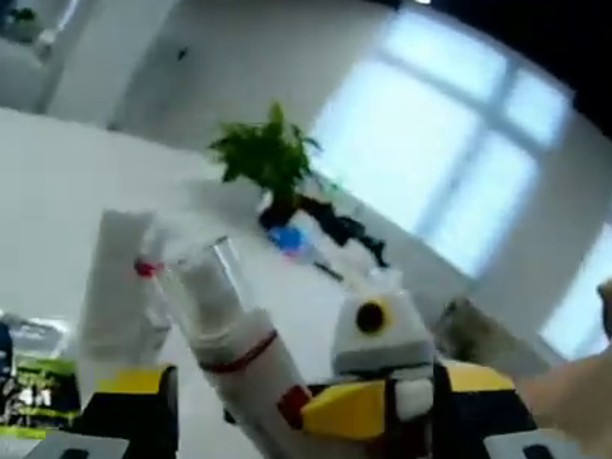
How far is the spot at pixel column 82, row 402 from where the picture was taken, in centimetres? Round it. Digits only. 24
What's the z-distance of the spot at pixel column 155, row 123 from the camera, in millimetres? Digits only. 2905
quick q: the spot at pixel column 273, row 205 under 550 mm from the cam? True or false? False
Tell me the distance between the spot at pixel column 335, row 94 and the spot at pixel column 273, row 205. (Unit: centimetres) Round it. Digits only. 158
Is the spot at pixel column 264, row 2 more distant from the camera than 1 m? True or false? True
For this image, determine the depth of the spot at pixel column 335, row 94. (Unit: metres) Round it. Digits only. 2.35
